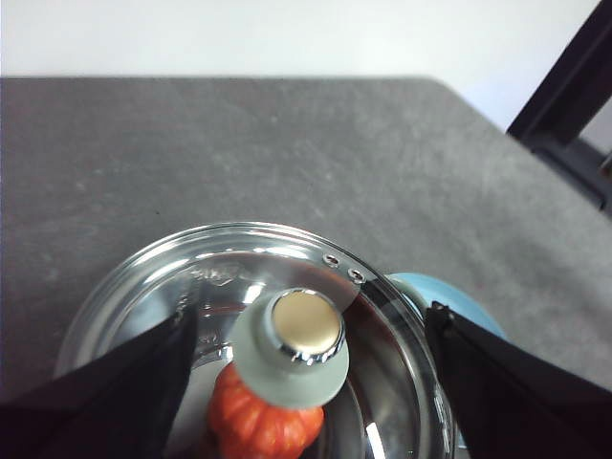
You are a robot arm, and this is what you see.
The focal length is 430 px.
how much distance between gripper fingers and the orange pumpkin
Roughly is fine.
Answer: about 0.16 meters
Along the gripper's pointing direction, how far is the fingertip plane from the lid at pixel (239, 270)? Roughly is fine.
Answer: about 0.20 meters
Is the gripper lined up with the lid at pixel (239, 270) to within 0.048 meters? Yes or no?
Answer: no
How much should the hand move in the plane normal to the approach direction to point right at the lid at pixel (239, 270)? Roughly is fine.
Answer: left: 0.06 meters, then down: 0.08 meters
